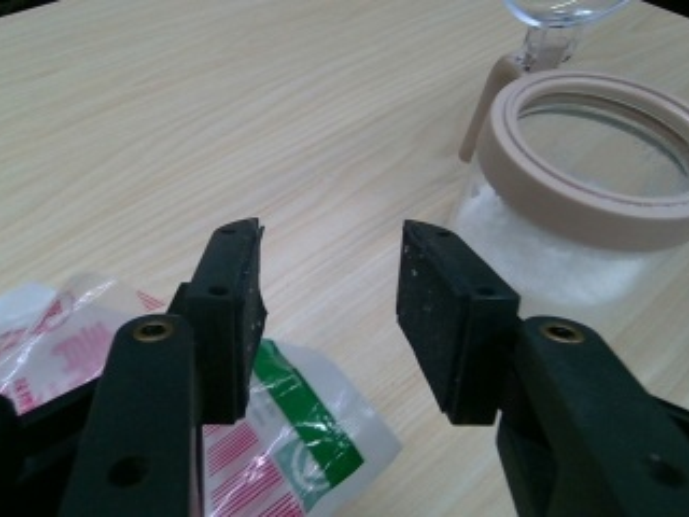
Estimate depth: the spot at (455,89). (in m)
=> About 0.345 m from the camera.
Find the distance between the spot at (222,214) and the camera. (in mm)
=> I'd say 256 mm.
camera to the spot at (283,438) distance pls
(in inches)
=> Roughly 5.5 in from the viewpoint.
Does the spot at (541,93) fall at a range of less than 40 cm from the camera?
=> Yes.
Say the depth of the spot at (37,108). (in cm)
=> Estimated at 30.2 cm.
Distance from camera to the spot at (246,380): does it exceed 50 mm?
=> Yes.
